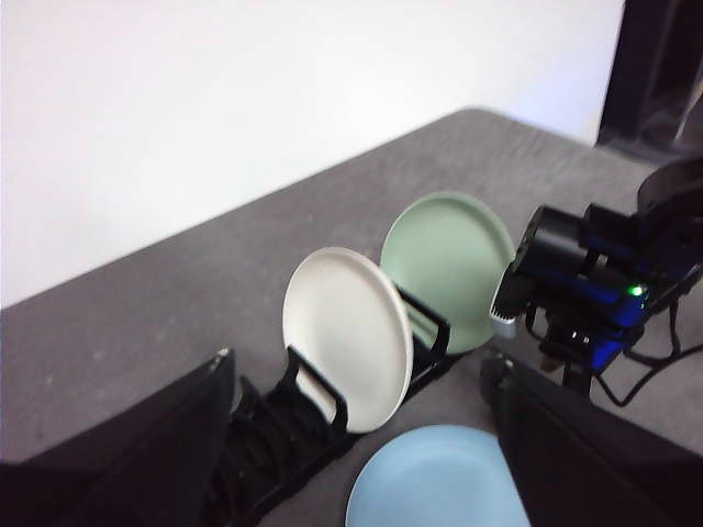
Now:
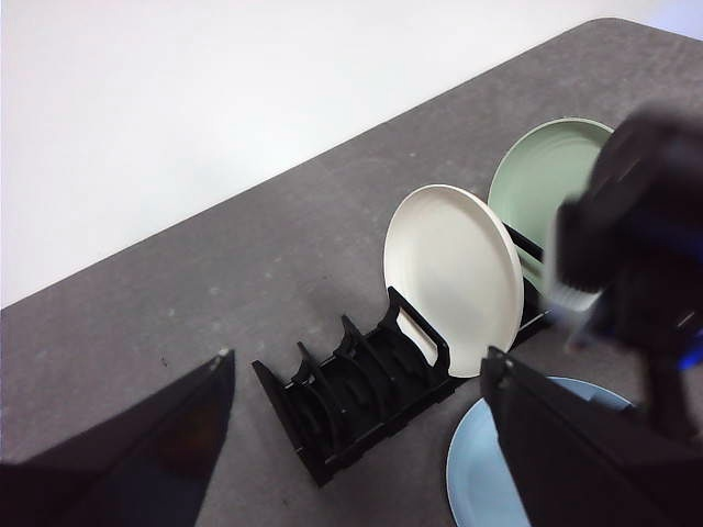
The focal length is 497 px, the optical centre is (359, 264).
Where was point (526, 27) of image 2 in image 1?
[410, 111]
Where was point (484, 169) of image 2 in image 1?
[377, 233]
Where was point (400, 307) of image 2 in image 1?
[300, 365]
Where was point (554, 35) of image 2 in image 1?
[433, 119]
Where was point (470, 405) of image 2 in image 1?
[368, 458]
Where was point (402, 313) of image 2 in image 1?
[302, 371]
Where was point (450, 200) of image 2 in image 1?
[346, 262]
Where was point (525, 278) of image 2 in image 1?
[414, 334]
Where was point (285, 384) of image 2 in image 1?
hidden
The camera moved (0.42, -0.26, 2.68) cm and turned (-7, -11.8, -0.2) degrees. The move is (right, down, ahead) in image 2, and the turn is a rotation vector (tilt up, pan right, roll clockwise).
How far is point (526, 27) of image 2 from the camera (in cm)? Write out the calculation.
Match in image 1: (410, 111)
Lens distortion: small
With the camera's turn undone = (410, 111) rotated by (7, 11.8, 0.2) degrees = (523, 33)
Disparity in y = 33 - 27 = 6 px, too small to triangulate
Estimated depth ≈ 98.5 cm
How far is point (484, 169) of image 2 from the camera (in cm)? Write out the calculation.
Match in image 1: (377, 233)
Lens distortion: small
With the camera's turn undone = (377, 233) rotated by (7, 11.8, 0.2) degrees = (483, 169)
Disparity in x = 483 - 484 = -1 px, too small to triangulate
Estimated depth ≈ 79.1 cm
